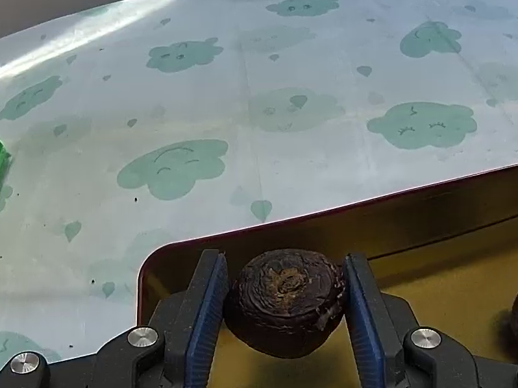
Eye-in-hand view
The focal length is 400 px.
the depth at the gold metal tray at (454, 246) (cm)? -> 18.0 centimetres
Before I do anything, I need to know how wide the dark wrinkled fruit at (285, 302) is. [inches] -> 1.2 inches
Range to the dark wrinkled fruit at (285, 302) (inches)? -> 4.0 inches
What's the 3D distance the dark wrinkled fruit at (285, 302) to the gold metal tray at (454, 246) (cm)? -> 11.4 centimetres
